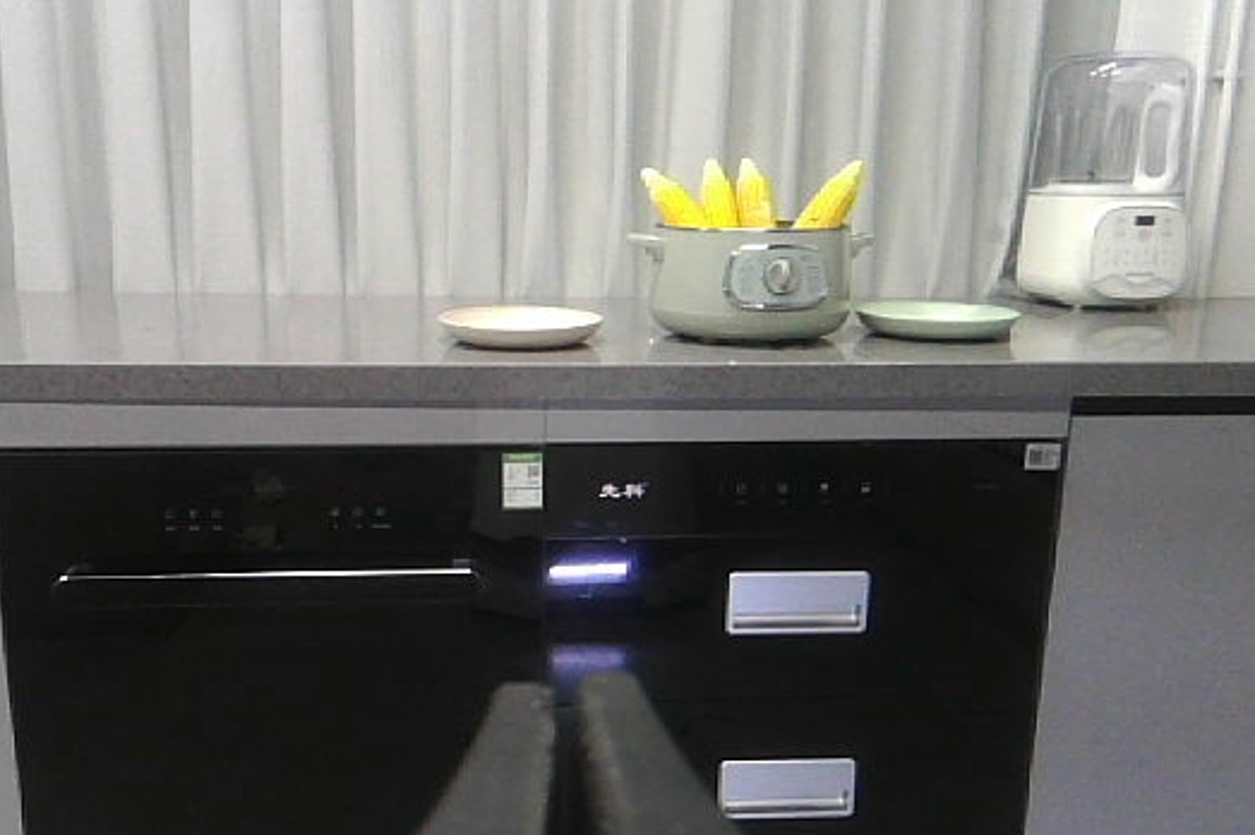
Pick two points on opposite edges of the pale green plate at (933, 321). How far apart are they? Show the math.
Real size: about 18.0 cm
Edge pixels: (860, 321), (1016, 321)
Size in pixels = 1016 - 860 = 156 px
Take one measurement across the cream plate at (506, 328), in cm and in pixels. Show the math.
Real size: about 17.8 cm
Edge pixels: (442, 328), (598, 328)
Size in pixels = 598 - 442 = 156 px
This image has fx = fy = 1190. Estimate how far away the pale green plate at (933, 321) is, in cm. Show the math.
Depth = focal length * real size / size in pixels = 1190 * 18.0 / 156 = 137.3 cm
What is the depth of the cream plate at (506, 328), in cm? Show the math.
Depth = focal length * real size / size in pixels = 1190 * 17.8 / 156 = 135.8 cm
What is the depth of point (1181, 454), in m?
1.345
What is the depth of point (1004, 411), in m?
1.323
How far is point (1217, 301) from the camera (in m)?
1.879
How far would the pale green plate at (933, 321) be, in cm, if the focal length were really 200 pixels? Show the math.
Depth = focal length * real size / size in pixels = 200 * 18.0 / 156 = 23.1 cm
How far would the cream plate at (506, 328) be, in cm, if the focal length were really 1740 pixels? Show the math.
Depth = focal length * real size / size in pixels = 1740 * 17.8 / 156 = 198.5 cm
